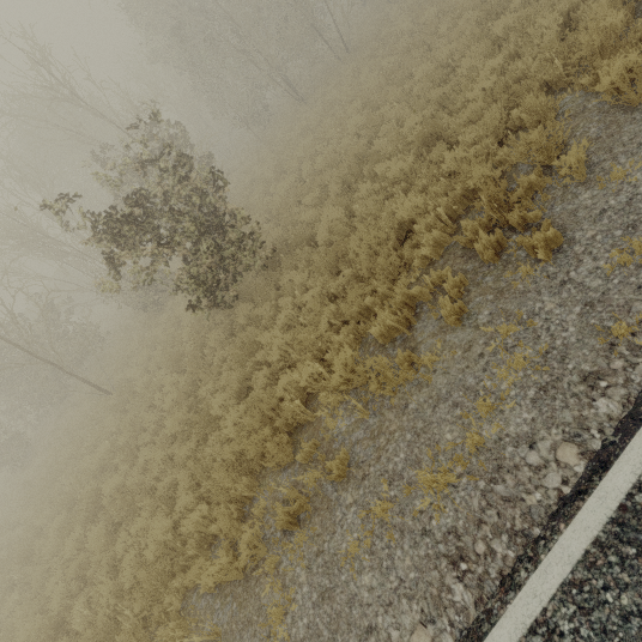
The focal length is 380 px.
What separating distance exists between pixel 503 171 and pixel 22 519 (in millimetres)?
18169

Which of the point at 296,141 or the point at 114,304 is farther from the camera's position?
the point at 114,304

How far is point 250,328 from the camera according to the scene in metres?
8.72

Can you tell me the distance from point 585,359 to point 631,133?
3.14 meters

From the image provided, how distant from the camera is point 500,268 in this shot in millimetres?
5003

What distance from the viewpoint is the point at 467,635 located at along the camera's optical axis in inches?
124

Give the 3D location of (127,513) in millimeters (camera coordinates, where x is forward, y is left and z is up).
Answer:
(8606, 4331, -4256)

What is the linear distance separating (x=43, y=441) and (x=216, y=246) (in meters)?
16.5

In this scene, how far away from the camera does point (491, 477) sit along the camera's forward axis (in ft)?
12.2

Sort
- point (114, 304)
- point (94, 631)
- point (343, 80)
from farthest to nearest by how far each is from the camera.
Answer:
point (114, 304) → point (343, 80) → point (94, 631)

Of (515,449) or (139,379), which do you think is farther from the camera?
(139,379)

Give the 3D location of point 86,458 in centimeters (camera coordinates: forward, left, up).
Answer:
(1195, 735, -425)

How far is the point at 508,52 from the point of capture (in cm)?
775

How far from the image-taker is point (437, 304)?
544 centimetres

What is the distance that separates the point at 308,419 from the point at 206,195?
20.4 ft

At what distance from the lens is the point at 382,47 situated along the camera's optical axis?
1514cm

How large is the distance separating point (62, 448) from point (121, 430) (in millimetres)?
5734

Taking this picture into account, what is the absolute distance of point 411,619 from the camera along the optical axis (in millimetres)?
3540

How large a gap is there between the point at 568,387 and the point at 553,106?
14.5 feet

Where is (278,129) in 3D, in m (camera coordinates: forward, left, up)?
(22.69, 2.63, 11.66)

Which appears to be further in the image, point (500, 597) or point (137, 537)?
point (137, 537)

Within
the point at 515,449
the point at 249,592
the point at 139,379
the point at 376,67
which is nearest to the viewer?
the point at 515,449

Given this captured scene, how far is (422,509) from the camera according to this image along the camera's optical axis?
4012 millimetres
